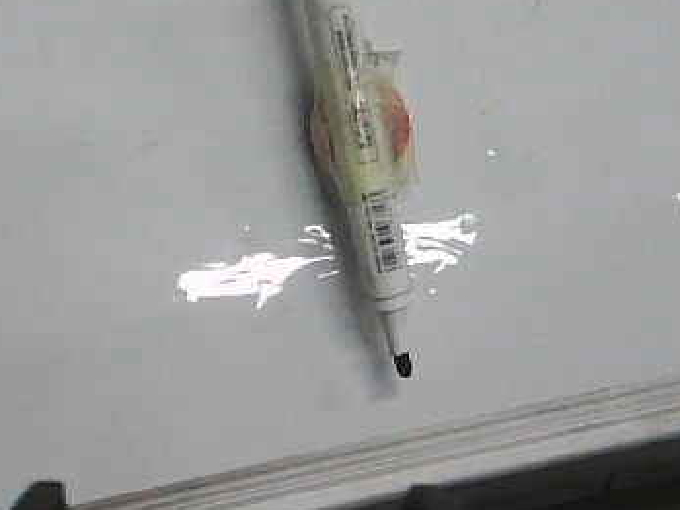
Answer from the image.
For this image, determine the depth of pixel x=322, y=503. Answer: 299 millimetres
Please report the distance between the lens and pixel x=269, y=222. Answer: 296 millimetres
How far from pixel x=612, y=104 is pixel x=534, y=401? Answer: 98 millimetres
